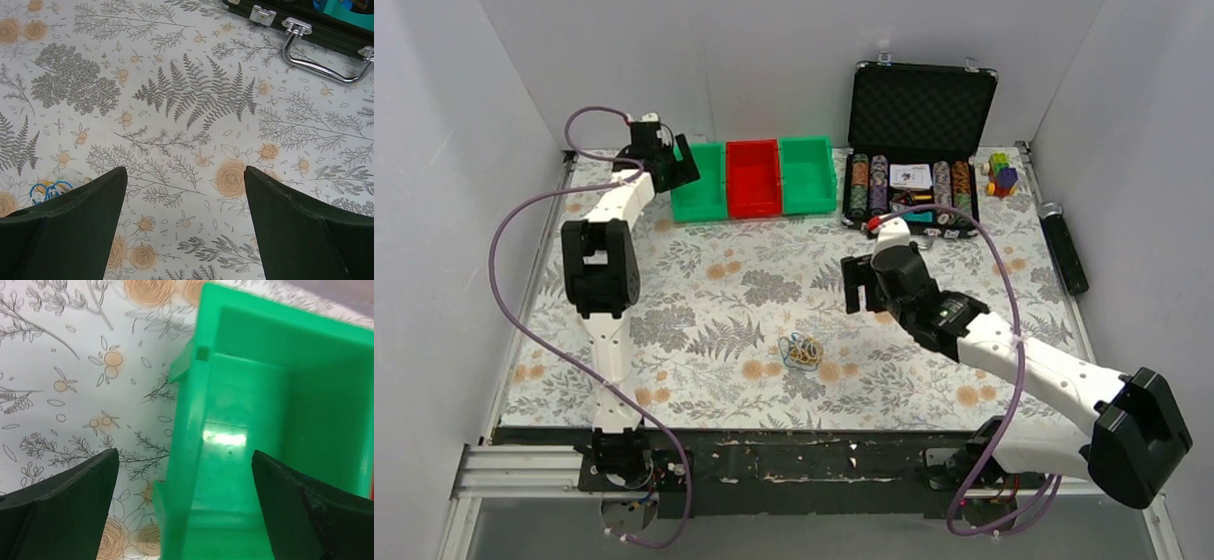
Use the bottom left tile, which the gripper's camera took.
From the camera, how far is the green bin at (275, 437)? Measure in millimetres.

Approximately 218 mm

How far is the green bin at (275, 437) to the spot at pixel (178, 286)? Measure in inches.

Approximately 5.8 in

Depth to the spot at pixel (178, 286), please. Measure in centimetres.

Approximately 19.6 cm

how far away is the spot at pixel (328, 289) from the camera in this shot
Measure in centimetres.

Approximately 22.6 cm

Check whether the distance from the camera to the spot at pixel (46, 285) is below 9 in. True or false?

True

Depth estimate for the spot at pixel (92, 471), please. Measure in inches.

Approximately 4.2 in

